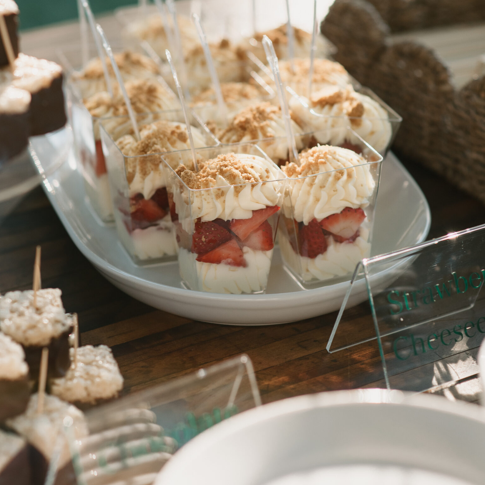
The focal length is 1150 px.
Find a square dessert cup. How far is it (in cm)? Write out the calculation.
Location: (327, 227)
Edge pixels: (299, 283), (367, 143)
Span in the image = sqrt((367 - 299)**2 + (283 - 143)**2) = 156 px
True span ~ 8.6 cm
Distance = focal length * true span / span in the image = 1150 * 8.6 / 156 = 63.4 cm
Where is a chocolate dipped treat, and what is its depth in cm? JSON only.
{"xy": [47, 437], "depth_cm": 51.1}
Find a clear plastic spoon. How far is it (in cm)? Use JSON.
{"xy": [313, 38], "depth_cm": 72.6}
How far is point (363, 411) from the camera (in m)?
0.50
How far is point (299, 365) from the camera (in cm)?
59.1
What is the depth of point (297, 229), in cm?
63.9
